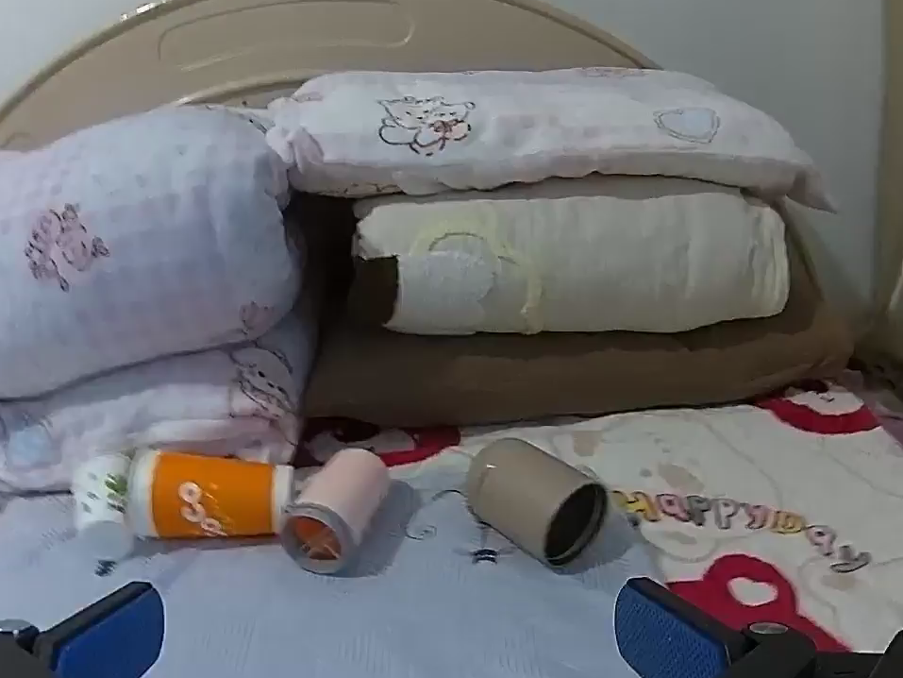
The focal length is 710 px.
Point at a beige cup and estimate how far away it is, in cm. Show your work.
Position in the image: (536, 499)
Opposite edges: (472, 460), (595, 537)
Size in pixels = sqrt((595 - 472)^2 + (537 - 460)^2) = 145 px
Physical size: about 11.7 cm
Depth = focal length * physical size / size in pixels = 710 * 11.7 / 145 = 57.3 cm
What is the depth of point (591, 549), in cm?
55.3
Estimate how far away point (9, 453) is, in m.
0.657
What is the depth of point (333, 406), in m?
0.741
